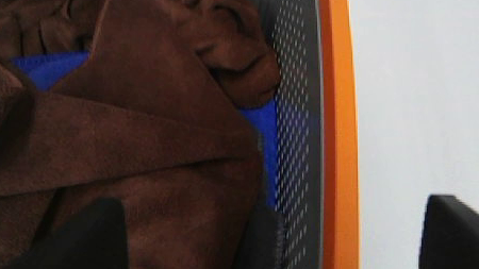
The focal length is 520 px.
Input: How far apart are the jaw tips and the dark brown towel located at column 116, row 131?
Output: The dark brown towel located at column 116, row 131 lies roughly 178 mm from the fingertips.
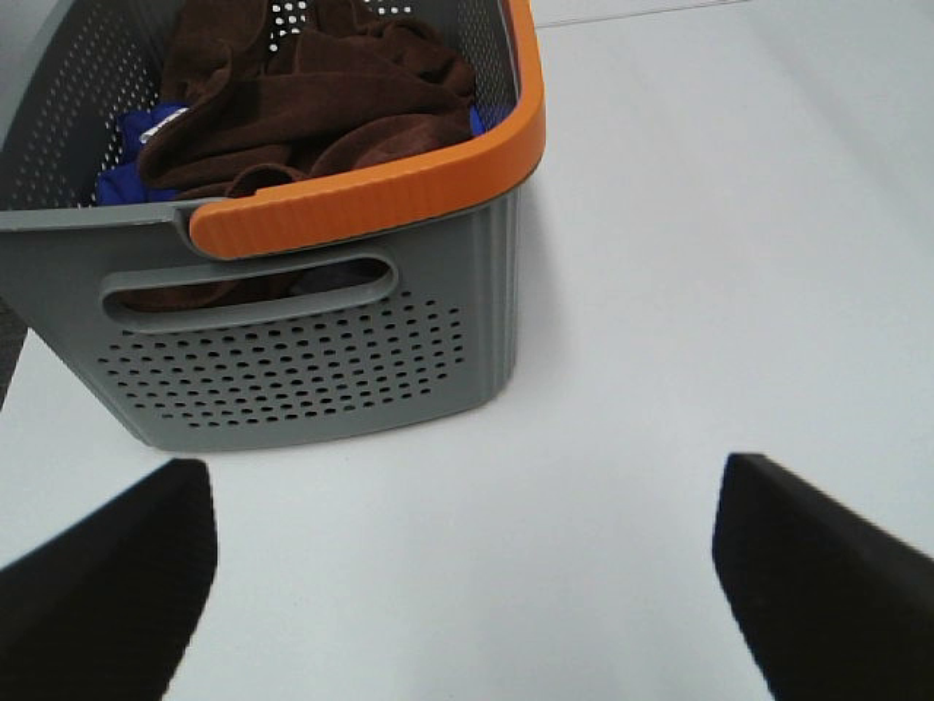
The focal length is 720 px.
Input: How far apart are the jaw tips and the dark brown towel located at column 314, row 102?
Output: The dark brown towel located at column 314, row 102 lies roughly 355 mm from the fingertips.
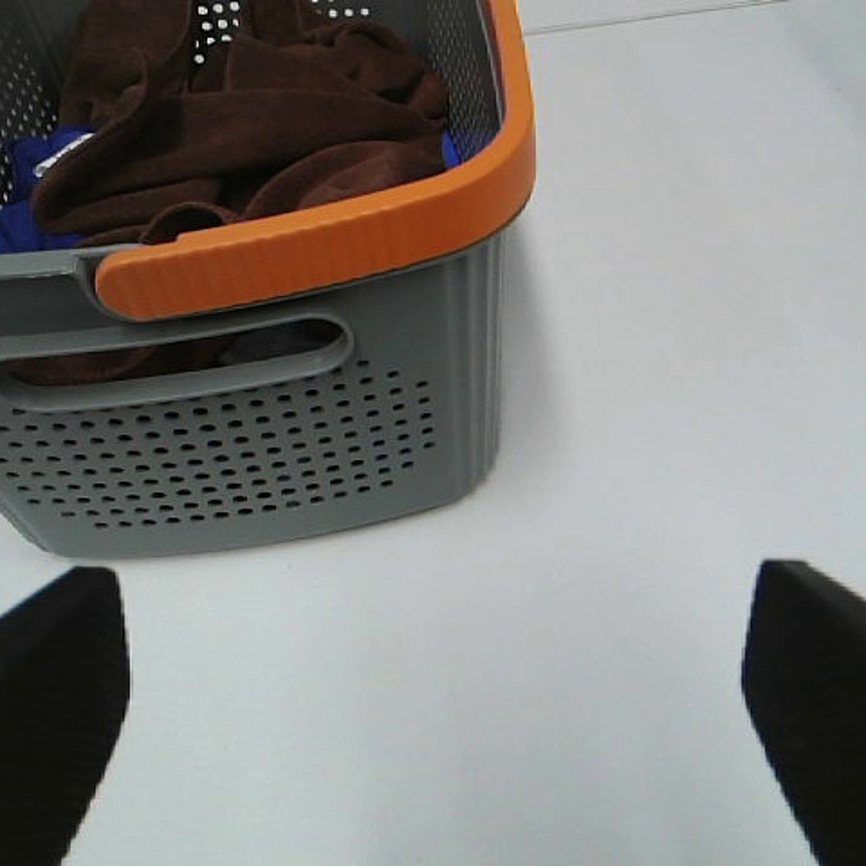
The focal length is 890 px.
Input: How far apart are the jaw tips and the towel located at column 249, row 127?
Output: The towel located at column 249, row 127 lies roughly 355 mm from the fingertips.
